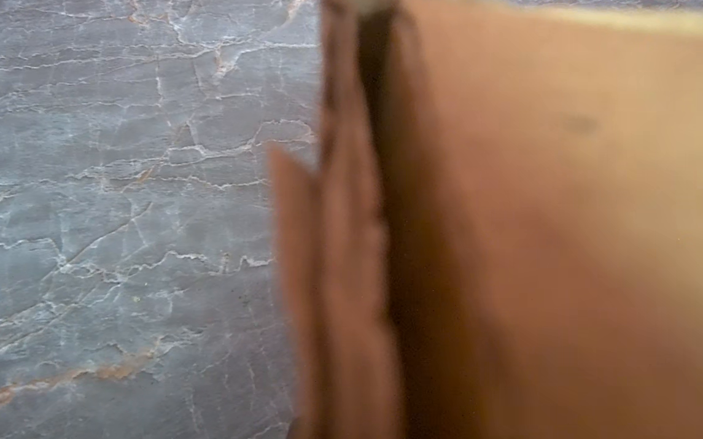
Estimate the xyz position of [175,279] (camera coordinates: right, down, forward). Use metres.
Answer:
(-0.079, 0.025, 0.181)

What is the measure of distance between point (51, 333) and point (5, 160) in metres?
0.10

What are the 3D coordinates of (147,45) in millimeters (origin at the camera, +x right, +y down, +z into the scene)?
(-130, -103, 248)

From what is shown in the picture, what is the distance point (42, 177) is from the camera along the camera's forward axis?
0.20 metres

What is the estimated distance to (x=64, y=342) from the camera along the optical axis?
0.16 meters

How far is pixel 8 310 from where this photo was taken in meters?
0.17

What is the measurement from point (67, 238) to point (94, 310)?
39mm

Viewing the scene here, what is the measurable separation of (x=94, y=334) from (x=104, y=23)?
19.5cm

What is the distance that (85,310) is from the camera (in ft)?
0.56

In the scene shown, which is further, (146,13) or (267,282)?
(146,13)

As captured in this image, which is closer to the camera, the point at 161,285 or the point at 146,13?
the point at 161,285

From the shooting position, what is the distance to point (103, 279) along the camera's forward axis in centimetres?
17.8

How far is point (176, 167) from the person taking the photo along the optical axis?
20.8cm

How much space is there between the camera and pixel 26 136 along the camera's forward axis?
0.685 ft

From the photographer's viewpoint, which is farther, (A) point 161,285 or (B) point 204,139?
(B) point 204,139

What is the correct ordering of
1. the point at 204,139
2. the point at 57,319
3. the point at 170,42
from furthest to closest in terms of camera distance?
1. the point at 170,42
2. the point at 204,139
3. the point at 57,319

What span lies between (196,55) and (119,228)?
11.6 centimetres

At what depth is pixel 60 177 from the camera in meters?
0.20

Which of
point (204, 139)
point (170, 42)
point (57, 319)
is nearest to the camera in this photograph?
point (57, 319)

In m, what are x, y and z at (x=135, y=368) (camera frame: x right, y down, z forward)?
(-0.088, 0.056, 0.163)

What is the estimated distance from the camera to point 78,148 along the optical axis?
8.21 inches

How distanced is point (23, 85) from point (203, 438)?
21.5cm

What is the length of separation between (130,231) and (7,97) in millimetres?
119
